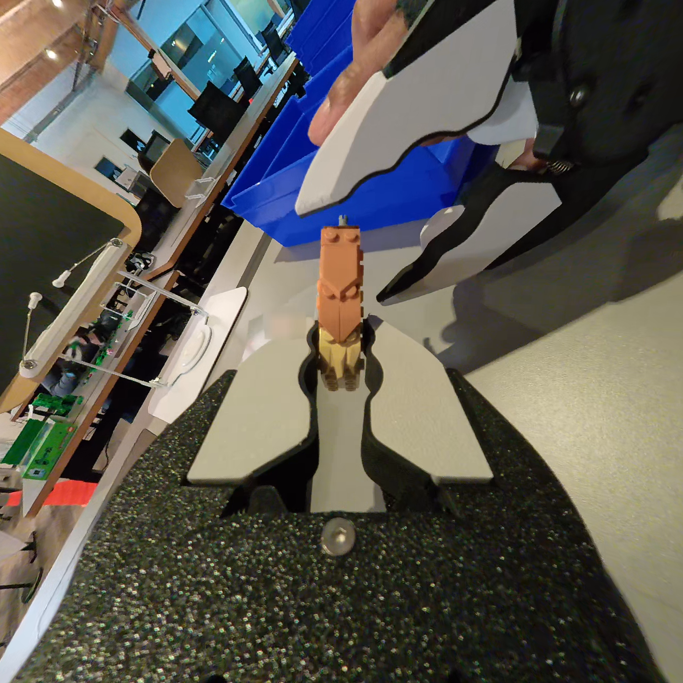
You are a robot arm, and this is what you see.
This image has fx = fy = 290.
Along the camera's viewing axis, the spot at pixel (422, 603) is four centimetres out.
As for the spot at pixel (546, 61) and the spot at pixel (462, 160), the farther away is the spot at pixel (462, 160).
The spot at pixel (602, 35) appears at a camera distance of nine centimetres.
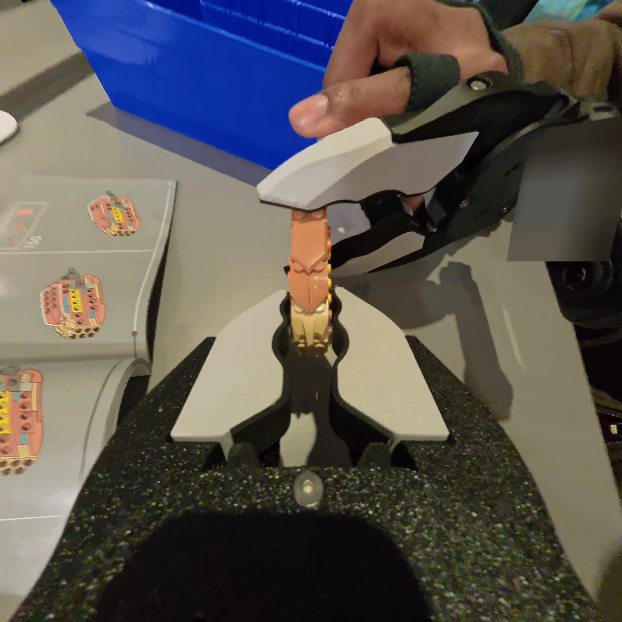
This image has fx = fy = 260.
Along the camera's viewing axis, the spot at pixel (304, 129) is eleven centimetres out.
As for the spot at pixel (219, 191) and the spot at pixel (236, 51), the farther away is the spot at pixel (219, 191).
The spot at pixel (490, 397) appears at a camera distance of nineteen centimetres.
